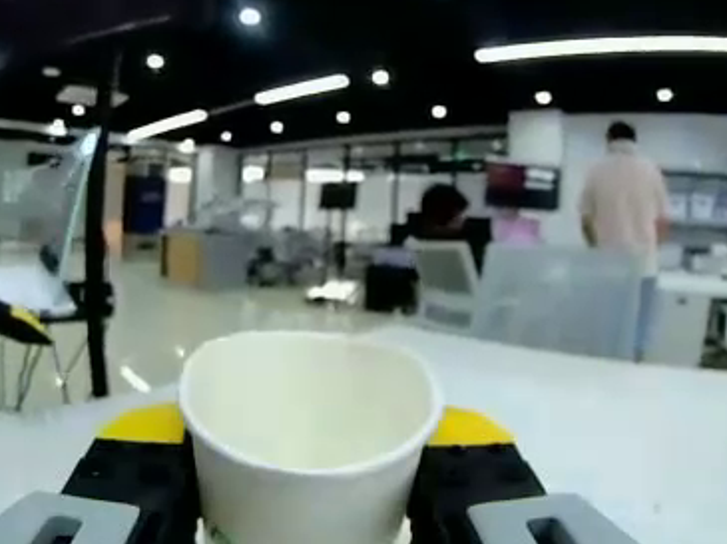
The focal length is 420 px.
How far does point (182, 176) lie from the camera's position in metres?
5.358

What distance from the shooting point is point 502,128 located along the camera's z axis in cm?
518.7

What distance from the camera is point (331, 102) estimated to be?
5356mm

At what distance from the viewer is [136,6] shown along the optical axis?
1.366ft

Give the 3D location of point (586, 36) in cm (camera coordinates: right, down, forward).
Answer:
(197.3, -186.1, 279.9)

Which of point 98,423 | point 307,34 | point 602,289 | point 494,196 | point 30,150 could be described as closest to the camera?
point 98,423

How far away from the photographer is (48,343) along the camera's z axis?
0.293 meters

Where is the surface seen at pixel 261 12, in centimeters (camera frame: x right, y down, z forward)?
(-82.7, -224.0, 309.1)

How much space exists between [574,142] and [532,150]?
0.556 metres

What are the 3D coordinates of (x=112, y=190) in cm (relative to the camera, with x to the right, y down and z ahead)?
(-358.8, -111.5, 522.2)

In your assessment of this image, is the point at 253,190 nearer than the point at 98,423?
No

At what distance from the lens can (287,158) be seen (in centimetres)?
559.6

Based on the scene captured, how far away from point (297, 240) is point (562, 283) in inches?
191.73

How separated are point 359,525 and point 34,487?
42.6 centimetres

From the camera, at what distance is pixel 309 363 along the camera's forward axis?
0.379 feet

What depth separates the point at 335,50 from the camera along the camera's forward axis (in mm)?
3850

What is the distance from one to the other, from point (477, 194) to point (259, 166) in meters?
2.992

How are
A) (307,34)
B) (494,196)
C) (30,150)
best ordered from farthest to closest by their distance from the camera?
(30,150), (307,34), (494,196)

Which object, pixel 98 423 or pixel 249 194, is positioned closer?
pixel 98 423

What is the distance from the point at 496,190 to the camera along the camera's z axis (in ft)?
9.371

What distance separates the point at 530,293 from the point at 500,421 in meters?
0.528

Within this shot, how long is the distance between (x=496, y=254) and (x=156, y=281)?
5.127 m

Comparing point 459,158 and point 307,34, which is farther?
point 459,158
